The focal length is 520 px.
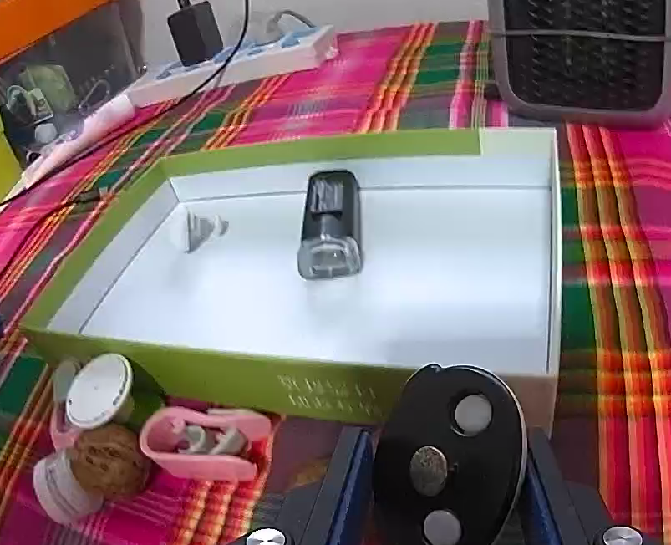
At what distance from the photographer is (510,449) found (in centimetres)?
9.8

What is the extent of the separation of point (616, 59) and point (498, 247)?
0.141m

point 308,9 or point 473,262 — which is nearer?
point 473,262

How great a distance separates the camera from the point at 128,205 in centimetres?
29.5

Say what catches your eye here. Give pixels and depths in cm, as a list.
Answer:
- green box (307, 393): 16.8 cm
- black disc (451, 476): 10.2 cm

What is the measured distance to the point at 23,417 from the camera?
0.757 feet

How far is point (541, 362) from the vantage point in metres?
0.171

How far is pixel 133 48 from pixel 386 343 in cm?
73.6

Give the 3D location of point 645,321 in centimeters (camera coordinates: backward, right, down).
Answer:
(-17.2, 11.9, 1.8)

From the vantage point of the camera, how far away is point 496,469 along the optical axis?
0.322ft

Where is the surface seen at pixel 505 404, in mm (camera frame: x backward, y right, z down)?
(-103, 36, 28)

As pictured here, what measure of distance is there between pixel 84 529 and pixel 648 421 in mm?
218

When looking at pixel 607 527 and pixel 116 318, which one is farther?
pixel 116 318

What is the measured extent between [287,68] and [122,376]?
1.286 feet

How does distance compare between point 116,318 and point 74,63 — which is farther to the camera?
point 74,63

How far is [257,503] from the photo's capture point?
0.163 metres

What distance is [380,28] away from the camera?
2.007 feet

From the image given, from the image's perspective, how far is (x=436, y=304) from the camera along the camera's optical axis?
207 mm
